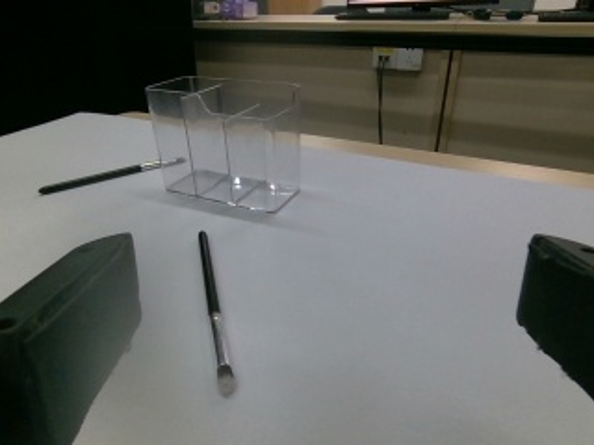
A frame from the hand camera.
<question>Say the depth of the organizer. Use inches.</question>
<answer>12.8</answer>
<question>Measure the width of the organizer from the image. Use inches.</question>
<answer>5.2</answer>
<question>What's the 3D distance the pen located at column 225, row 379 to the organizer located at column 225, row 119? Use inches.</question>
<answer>8.1</answer>
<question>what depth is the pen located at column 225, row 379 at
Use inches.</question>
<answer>7.9</answer>
